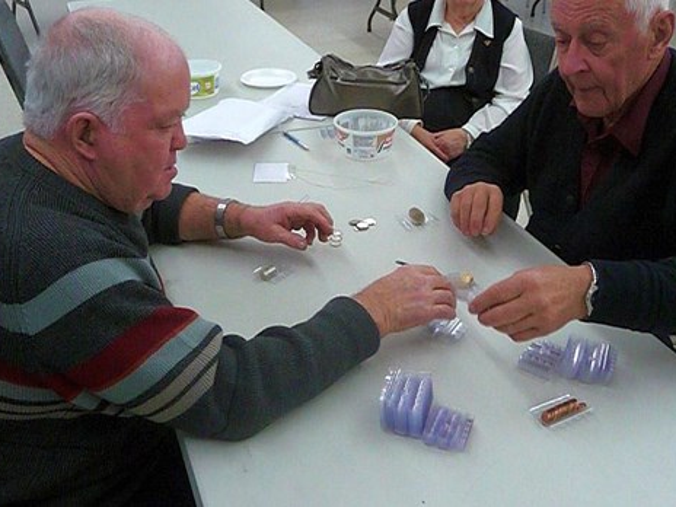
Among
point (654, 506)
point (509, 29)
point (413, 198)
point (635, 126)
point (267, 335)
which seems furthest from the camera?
point (509, 29)

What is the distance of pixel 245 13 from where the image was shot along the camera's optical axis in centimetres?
287

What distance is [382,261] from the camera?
1.28 meters

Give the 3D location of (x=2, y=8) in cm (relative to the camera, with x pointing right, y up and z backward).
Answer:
(-97, 71, -215)

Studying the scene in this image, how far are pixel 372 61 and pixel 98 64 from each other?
3898 mm

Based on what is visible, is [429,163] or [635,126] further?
[429,163]

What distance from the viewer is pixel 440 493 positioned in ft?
2.74

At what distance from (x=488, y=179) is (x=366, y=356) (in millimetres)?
603

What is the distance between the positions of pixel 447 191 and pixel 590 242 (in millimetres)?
303

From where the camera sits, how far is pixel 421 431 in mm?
910

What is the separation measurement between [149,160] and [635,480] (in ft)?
2.36

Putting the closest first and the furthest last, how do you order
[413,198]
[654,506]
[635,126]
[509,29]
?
[654,506] → [635,126] → [413,198] → [509,29]

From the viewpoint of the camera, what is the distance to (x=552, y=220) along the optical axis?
1.46 meters

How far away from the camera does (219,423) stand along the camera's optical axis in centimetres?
89

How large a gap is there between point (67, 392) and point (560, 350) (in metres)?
0.66

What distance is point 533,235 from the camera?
154 cm

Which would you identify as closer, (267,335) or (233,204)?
(267,335)

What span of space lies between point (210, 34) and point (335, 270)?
5.42 ft

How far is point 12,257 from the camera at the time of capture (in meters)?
0.84

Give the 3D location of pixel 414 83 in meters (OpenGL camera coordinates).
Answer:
(0.20, 0.45, -1.92)

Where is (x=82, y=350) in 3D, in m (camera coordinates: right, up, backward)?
(-0.29, -0.11, -0.83)

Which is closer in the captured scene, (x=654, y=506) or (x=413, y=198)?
(x=654, y=506)

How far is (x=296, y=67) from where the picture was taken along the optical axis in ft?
7.58
